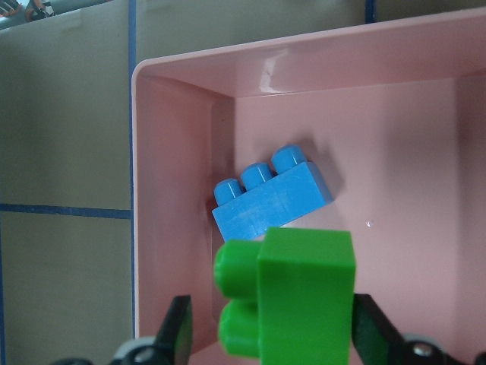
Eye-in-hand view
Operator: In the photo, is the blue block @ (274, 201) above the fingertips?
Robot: yes
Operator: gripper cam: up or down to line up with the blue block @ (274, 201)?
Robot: up
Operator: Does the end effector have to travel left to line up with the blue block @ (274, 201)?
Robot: no
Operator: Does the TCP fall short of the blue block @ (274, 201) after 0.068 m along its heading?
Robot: yes
